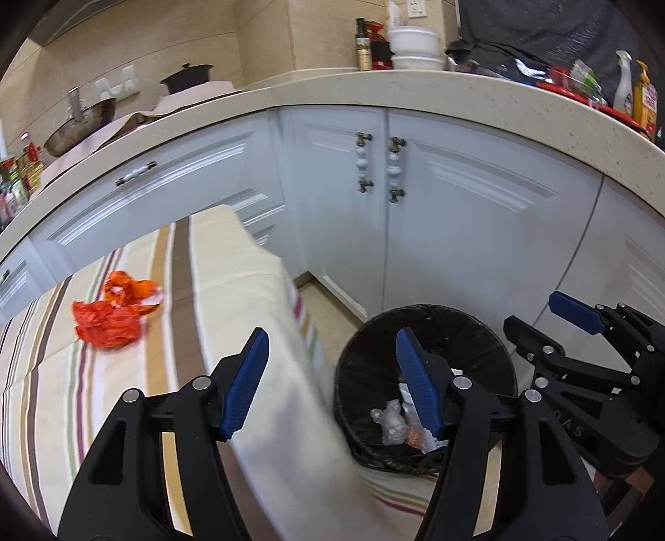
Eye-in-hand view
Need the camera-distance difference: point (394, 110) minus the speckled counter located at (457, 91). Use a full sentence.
Relative to the camera, point (394, 110) is deeper than the speckled counter located at (457, 91) by 4.9 in.

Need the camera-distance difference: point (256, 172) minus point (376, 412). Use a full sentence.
Relative to the camera, point (256, 172) is deeper than point (376, 412) by 13.8 in.

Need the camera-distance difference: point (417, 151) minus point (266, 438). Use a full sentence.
Relative to the camera, point (417, 151) is deeper than point (266, 438) by 9.3 in.

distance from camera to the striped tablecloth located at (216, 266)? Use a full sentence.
From the viewpoint of this photo, the striped tablecloth located at (216, 266) is 10.3 in away.

